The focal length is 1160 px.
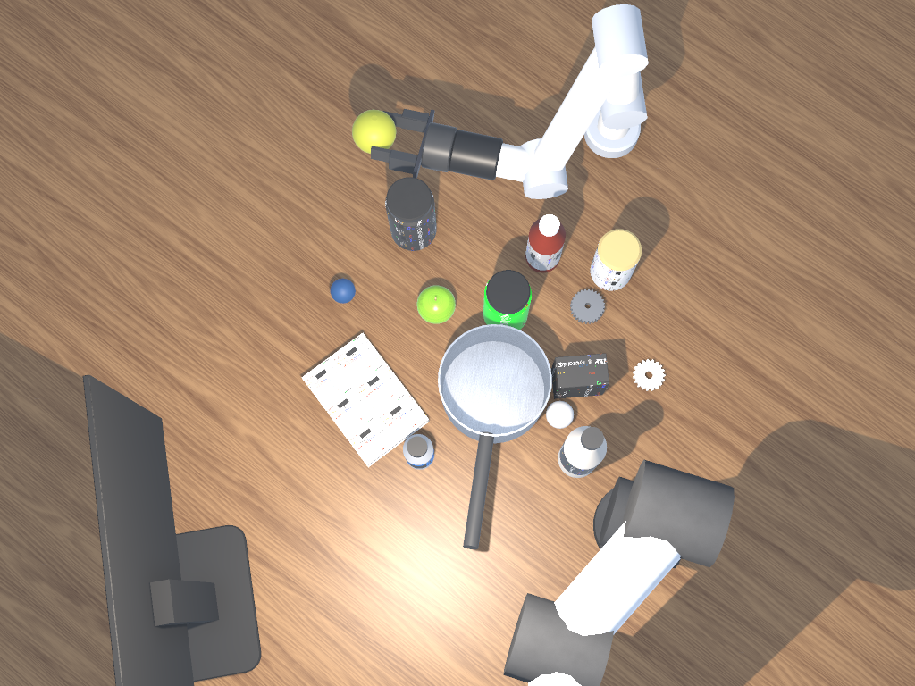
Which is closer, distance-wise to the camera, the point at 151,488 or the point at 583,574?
the point at 583,574

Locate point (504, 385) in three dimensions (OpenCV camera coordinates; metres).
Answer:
(0.074, 0.067, 1.818)

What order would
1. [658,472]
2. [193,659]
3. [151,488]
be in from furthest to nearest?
1. [193,659]
2. [151,488]
3. [658,472]

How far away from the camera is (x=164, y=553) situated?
1.592 m

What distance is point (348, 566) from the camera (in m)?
1.763

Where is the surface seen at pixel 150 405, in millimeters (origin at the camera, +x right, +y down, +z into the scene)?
(-482, 97, 1821)

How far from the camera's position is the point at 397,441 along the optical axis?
1782mm

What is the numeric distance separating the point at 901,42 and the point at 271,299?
3.713 ft

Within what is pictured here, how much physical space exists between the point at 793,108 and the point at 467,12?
0.566m

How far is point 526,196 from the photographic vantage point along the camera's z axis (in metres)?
1.805

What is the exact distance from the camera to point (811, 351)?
182.9cm

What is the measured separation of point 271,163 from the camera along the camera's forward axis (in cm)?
190.7

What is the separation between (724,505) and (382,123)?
31.13 inches

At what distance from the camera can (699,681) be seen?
172.2cm

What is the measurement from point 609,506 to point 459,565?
0.250 metres

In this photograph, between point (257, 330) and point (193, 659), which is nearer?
point (193, 659)

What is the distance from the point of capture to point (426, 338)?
1840 millimetres
